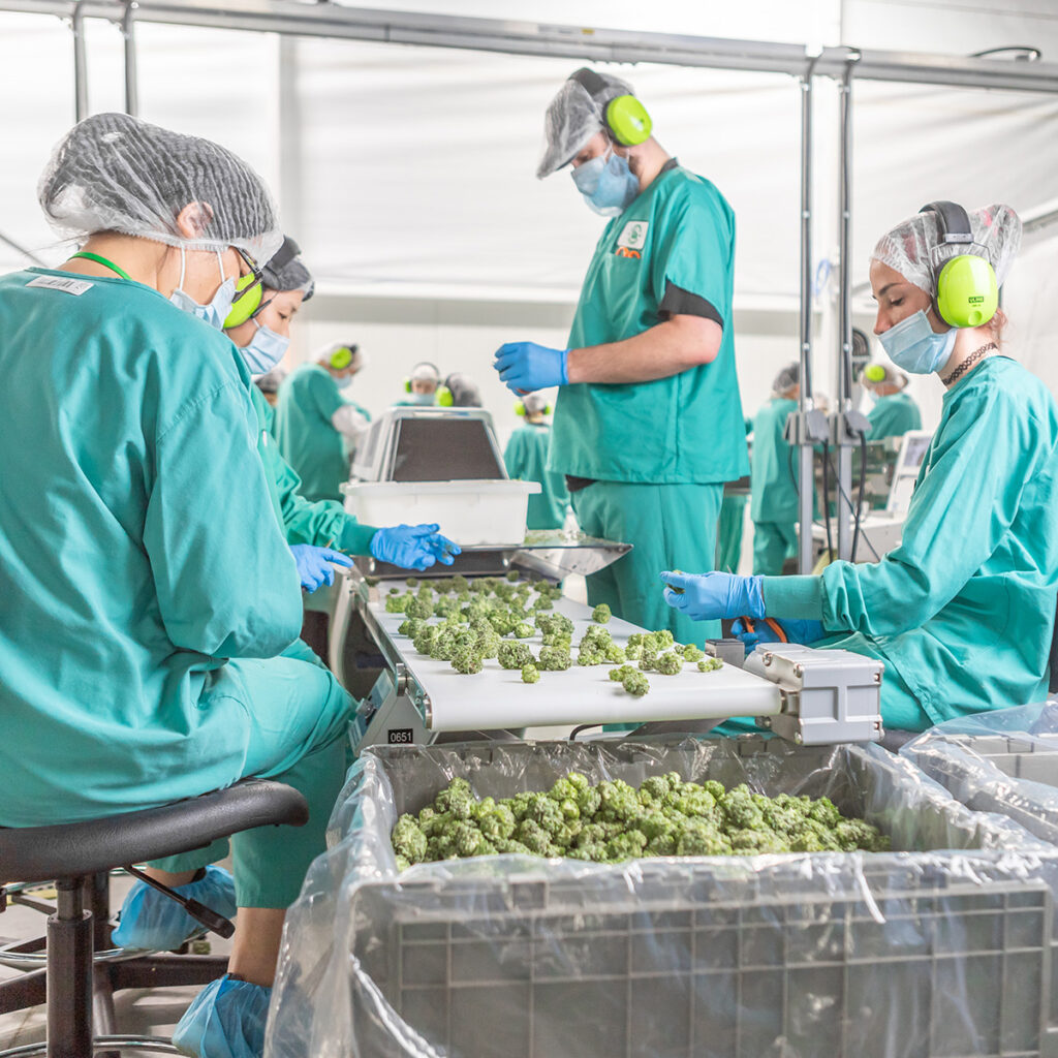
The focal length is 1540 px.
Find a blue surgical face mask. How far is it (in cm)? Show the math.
Position in the image: (918, 344)
Endpoints: (878, 338), (951, 350)
Span in the image = √((951 - 878)² + (350 - 338)²) = 74 px
True span ≈ 11.9 cm
Depth = focal length · true span / span in the image = 1540 · 11.9 / 74 = 247.6 cm
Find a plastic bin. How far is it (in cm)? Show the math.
Position in the image: (447, 508)
Endpoints: (346, 499), (526, 512)
Span in the image = √((526 - 346)² + (512 - 499)²) = 180 px
True span ≈ 35.1 cm
Depth = focal length · true span / span in the image = 1540 · 35.1 / 180 = 300.3 cm
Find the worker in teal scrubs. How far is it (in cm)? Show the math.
Position in the image: (643, 352)
Endpoints: (621, 82), (659, 627)
Span in the image = √((659 - 621)² + (627 - 82)²) = 546 px
True span ≈ 107.4 cm
Depth = focal length · true span / span in the image = 1540 · 107.4 / 546 = 302.9 cm
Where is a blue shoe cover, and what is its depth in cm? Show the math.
Position in the image: (168, 914)
Endpoints: (113, 937), (234, 884)
Span in the image = √((234 - 113)² + (937 - 884)²) = 132 px
True span ≈ 21.9 cm
Depth = focal length · true span / span in the image = 1540 · 21.9 / 132 = 255.5 cm
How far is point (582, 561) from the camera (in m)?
2.98
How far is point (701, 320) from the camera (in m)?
2.94
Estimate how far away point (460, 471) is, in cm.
309.1
